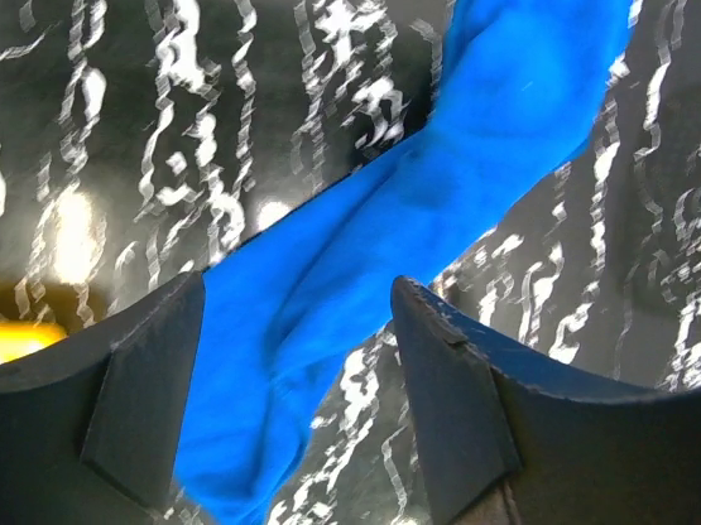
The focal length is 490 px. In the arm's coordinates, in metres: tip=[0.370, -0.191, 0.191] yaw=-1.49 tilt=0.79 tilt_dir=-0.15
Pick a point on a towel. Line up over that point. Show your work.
Towel: pixel (538, 32)
Where the gripper would land: (240, 227)
Offset right in the picture ≈ 0.190 m
Offset up in the picture ≈ 0.130 m
Picture right, in the arm's axes = (cos(yaw), sin(yaw)) = (cos(-1.49), sin(-1.49)) = (0.081, -0.997)
Picture up, in the arm's axes = (-sin(yaw), cos(yaw)) = (0.997, 0.081)
Move = offset right × picture right + offset up × picture up = 0.190 × (0.081, -0.997) + 0.130 × (0.997, 0.081) = (0.145, -0.179) m
Target = tip + move = (0.370, -0.191) + (0.145, -0.179) = (0.515, -0.370) m
Length of the move = √(0.145² + (-0.179)²) = 0.230 m
Lined up to begin with (within 0.02 m)? 0.230 ≥ 0.02, so no
